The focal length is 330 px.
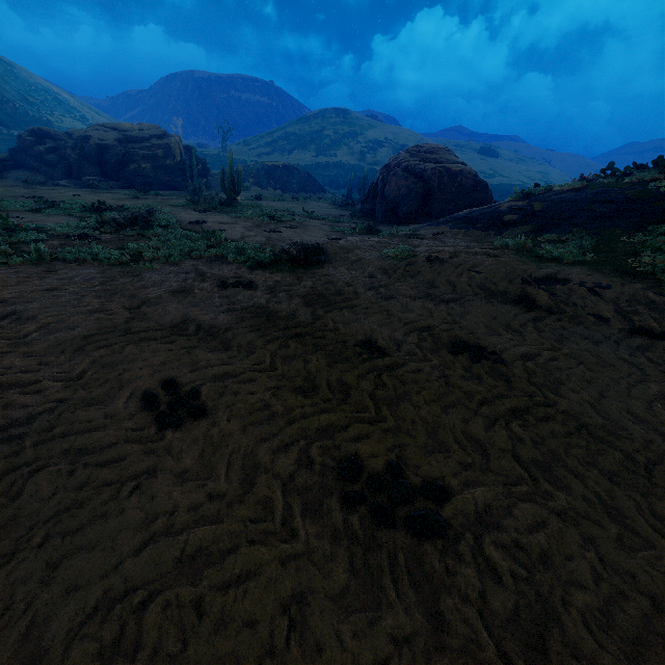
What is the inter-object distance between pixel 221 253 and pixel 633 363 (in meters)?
8.55

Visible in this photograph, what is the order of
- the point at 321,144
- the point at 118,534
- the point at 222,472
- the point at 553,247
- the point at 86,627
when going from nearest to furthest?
the point at 86,627 < the point at 118,534 < the point at 222,472 < the point at 553,247 < the point at 321,144

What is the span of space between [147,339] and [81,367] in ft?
2.80

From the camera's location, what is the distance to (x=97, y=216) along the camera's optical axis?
490 inches

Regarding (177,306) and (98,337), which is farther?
(177,306)

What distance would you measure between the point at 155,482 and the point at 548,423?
353cm

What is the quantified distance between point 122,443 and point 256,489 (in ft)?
4.00

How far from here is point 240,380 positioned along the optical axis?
3609 millimetres

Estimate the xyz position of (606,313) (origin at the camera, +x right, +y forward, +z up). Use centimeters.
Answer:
(455, 552, 32)

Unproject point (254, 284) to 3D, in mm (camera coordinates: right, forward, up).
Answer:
(-1589, 6734, 979)

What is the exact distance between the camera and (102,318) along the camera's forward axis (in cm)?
475

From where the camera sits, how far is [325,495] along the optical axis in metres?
2.43

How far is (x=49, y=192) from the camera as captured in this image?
17875 mm

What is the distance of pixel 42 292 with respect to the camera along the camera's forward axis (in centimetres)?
546

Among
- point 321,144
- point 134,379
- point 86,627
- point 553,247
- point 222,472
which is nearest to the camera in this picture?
point 86,627

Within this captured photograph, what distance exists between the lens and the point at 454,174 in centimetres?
1667

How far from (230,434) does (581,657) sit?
2.57 meters

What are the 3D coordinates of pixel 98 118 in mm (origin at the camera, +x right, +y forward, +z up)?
(-50473, 71625, 45997)

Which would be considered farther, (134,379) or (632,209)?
(632,209)

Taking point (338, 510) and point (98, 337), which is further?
point (98, 337)

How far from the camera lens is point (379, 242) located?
35.9 ft

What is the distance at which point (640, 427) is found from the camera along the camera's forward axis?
3.36 meters

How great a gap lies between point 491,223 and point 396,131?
265 ft
